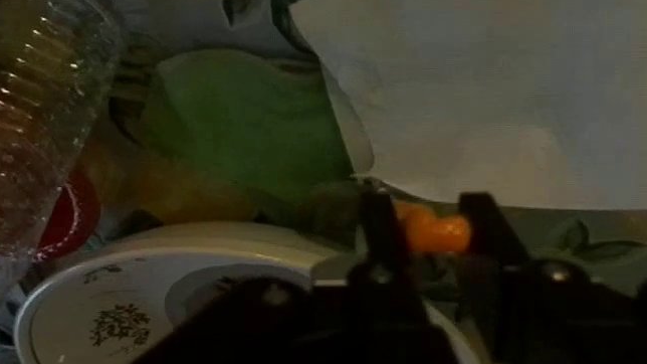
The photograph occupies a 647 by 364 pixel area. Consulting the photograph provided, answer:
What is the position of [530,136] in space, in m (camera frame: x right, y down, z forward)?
(0.106, -0.024, 0.381)

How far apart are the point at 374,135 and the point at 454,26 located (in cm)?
7.4

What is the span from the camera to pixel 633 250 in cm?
45.4

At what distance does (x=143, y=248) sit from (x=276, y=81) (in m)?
0.117

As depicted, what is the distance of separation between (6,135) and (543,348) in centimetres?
23.1

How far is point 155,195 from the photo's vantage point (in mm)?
464

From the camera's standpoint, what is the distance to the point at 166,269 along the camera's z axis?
479 mm

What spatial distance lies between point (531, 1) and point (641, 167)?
0.110m

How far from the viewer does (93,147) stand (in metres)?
0.439

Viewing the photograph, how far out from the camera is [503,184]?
40.7cm

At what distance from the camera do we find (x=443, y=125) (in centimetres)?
37.4

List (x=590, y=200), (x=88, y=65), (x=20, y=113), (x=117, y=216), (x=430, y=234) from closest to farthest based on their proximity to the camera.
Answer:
(x=430, y=234) < (x=20, y=113) < (x=88, y=65) < (x=590, y=200) < (x=117, y=216)

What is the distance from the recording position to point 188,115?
40.2 cm

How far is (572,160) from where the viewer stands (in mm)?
388

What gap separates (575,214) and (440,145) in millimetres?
108

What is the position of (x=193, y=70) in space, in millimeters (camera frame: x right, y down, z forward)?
(-68, -58, 379)

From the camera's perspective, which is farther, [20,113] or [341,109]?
[341,109]

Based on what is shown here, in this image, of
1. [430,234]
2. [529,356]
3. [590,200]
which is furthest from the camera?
[590,200]

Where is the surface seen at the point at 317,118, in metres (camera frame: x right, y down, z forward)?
(-0.003, -0.035, 0.397)

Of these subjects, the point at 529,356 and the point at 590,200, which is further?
the point at 590,200

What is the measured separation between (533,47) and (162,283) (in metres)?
0.287

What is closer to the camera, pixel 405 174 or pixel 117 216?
pixel 405 174

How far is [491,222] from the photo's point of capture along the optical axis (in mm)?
154
